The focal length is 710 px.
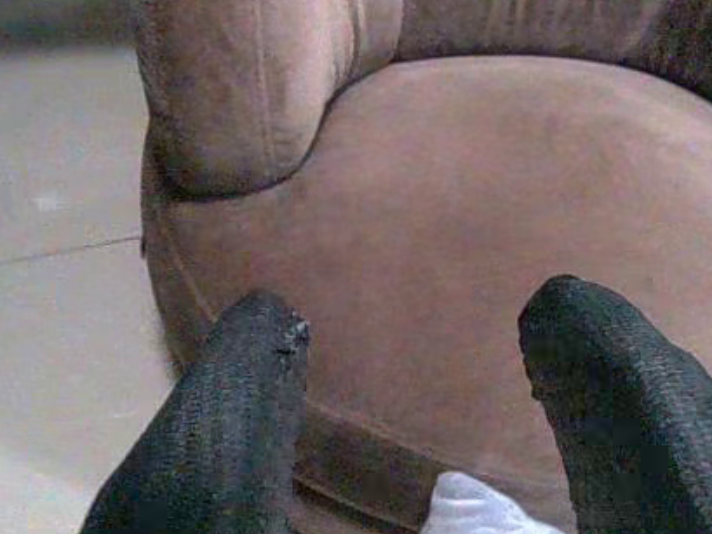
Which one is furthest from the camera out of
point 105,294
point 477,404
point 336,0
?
point 105,294

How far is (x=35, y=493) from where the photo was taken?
81.9 cm

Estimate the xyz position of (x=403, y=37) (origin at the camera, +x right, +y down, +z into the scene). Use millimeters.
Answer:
(52, -251, 774)

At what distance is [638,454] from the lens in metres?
0.069

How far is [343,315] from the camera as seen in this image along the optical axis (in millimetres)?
541

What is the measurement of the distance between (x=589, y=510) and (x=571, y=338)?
0.021 meters

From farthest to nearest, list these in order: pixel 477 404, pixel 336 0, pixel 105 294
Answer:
pixel 105 294, pixel 336 0, pixel 477 404

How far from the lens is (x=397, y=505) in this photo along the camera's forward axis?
57.6 centimetres

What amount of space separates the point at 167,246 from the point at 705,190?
1.683 ft

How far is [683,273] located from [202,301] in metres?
0.404

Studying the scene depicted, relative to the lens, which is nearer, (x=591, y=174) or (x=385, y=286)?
(x=385, y=286)

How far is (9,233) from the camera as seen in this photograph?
1044mm

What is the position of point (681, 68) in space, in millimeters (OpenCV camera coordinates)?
(401, -243, 857)

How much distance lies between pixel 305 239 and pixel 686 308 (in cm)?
31.8

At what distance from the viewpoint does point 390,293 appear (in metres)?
0.550

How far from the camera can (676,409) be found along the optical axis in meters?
0.067

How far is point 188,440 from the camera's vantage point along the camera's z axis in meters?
0.067

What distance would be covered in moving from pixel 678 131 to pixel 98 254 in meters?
0.792

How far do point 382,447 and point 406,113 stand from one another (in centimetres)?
34.6

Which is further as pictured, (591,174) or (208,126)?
(591,174)

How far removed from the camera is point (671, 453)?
6.4 centimetres

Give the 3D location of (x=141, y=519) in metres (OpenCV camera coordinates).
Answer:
(-0.019, 0.022, 0.061)

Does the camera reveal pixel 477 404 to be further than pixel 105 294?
No
